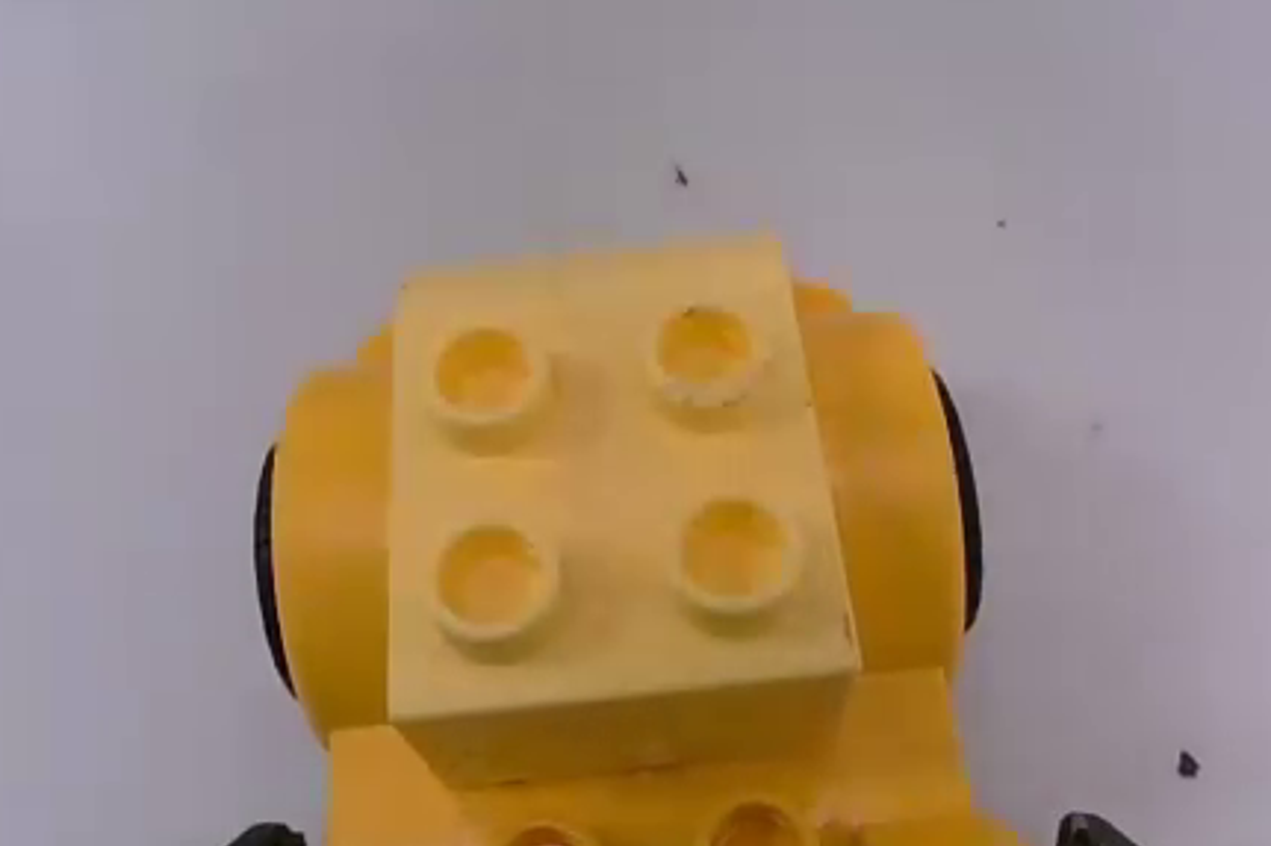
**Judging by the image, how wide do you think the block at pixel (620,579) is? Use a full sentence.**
Measured across, the block at pixel (620,579) comes to 1.2 inches.

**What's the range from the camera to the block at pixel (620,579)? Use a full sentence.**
In camera coordinates, the block at pixel (620,579) has a depth of 3.0 inches.

